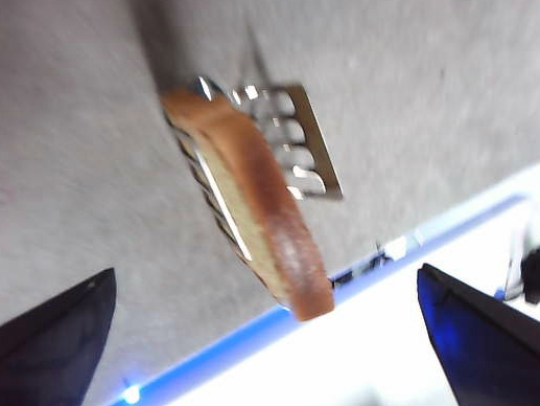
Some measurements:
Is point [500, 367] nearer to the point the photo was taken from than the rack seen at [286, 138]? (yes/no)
Yes

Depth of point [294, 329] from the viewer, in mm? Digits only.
95

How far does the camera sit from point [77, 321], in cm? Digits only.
9.1

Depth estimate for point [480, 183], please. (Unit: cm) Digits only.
46.7

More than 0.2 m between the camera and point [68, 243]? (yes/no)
Yes

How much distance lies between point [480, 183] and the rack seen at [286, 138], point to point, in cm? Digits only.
23.2

